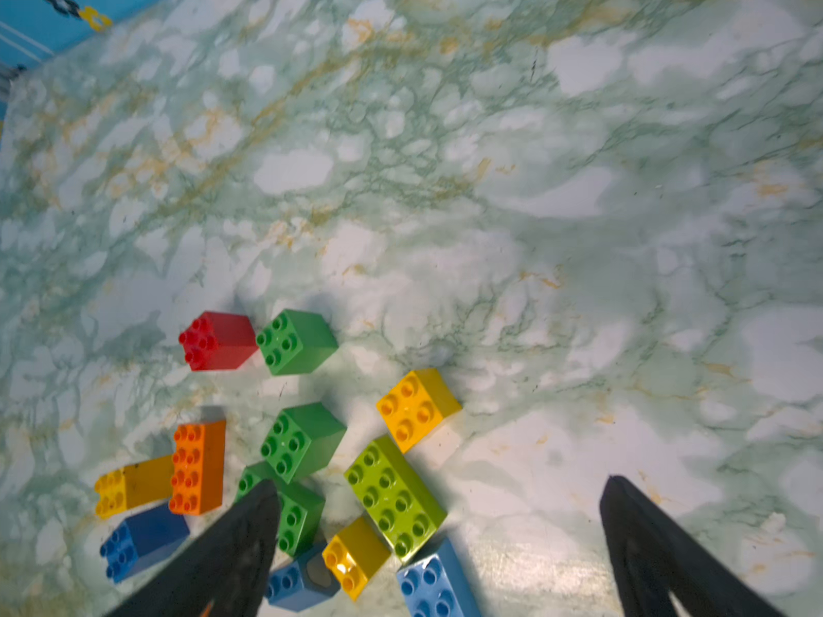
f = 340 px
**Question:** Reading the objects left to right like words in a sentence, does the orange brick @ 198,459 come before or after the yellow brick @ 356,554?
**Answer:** before

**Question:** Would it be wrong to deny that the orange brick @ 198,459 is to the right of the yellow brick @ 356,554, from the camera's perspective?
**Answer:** no

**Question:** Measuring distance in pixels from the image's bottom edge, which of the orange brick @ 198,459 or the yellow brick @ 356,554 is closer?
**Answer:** the yellow brick

